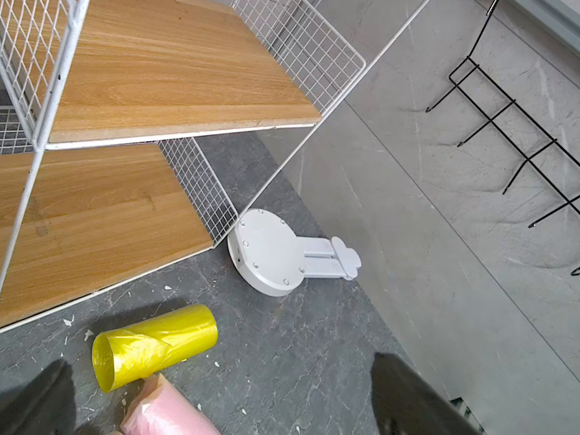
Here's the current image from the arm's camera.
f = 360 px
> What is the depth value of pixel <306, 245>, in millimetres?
It's about 645mm away.
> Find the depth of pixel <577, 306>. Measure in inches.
That's 24.5in.
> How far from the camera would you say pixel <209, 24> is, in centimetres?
Close to 36.2cm.
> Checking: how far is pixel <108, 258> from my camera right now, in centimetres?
I'd estimate 40.2cm.
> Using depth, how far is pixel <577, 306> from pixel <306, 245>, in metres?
They're about 0.392m apart.
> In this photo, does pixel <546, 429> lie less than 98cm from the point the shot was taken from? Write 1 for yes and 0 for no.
1
